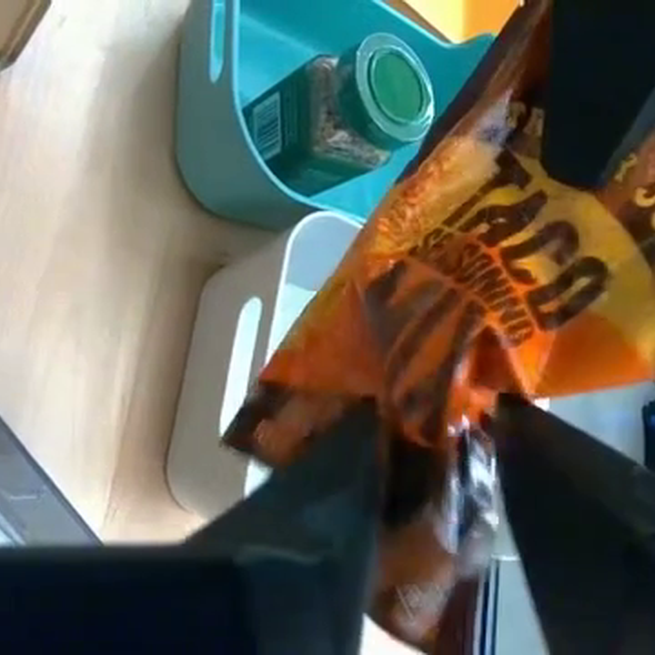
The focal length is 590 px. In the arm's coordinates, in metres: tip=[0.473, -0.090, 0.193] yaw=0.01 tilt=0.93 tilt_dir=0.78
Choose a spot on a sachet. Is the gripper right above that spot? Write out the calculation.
Sachet: pixel (557, 301)
Going straight down, the gripper lands at: (430, 427)
Gap right in the image ~ 0.011 m
Gap up in the image ~ 0.022 m
Image right, in the arm's axes = (cos(yaw), sin(yaw)) = (cos(0.01), sin(0.01)) = (1.000, 0.010)
Image up, in the arm's axes = (-sin(yaw), cos(yaw)) = (-0.010, 1.000)
Move = gap right * image right + gap up * image up = 0.011 * (1.000, 0.010) + 0.022 * (-0.010, 1.000) = (0.011, 0.022) m
Target = tip + move = (0.473, -0.090) + (0.011, 0.022) = (0.484, -0.068) m
Length of the move = sqrt(0.011**2 + 0.022**2) = 0.025 m
Lined up (within 0.02 m)? 0.025 >= 0.02, so no
